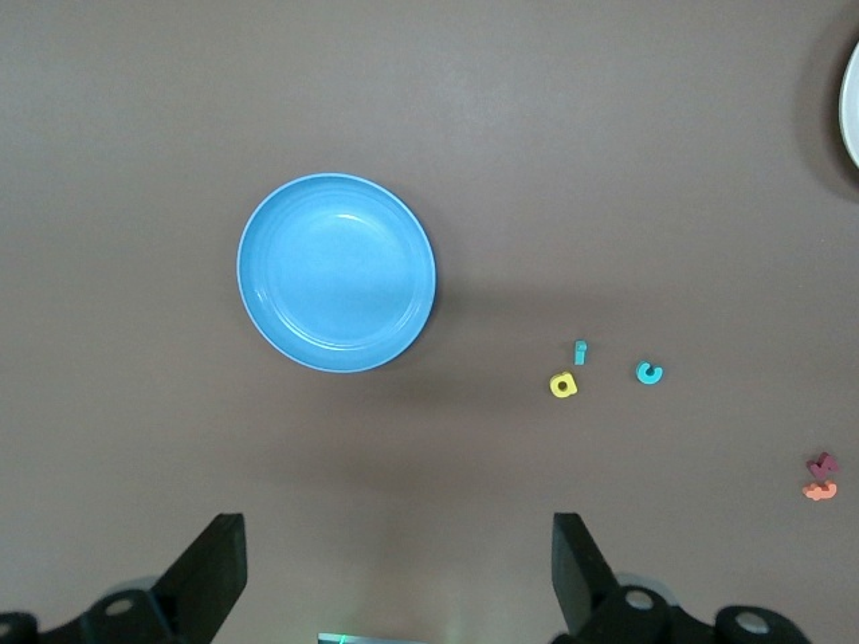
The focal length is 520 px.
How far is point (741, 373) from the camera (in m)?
0.536
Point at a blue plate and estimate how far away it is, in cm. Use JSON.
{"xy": [337, 273], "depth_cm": 53.1}
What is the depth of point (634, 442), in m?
0.565
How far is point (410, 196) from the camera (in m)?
0.511
